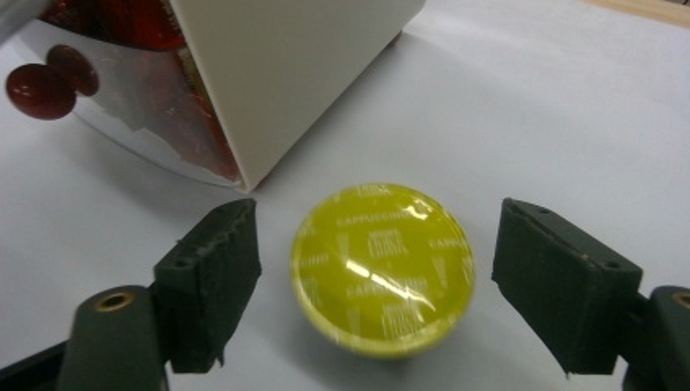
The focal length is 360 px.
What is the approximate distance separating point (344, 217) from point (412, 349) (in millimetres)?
42

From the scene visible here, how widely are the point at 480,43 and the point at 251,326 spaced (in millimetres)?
204

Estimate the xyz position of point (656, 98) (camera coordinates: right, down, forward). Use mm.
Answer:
(170, -53, 192)

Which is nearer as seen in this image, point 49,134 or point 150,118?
point 150,118

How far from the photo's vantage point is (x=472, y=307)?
5.23 inches

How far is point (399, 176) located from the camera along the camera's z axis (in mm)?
164

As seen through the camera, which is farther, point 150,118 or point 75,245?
point 75,245

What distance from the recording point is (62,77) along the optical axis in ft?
0.367

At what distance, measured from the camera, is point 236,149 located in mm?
115

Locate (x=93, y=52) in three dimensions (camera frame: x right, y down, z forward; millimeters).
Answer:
(-69, -39, 97)

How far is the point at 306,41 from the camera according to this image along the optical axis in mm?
121

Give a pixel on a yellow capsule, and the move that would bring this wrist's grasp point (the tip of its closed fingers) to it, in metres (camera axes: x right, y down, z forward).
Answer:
(383, 269), offset (0.002, 0.015, -0.012)

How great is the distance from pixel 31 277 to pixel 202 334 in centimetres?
12.2

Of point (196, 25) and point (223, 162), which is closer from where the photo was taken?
point (196, 25)

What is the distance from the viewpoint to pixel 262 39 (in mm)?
101

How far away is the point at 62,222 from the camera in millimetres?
151

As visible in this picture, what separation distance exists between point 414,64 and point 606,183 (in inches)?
4.55

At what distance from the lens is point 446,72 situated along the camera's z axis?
20.2 cm
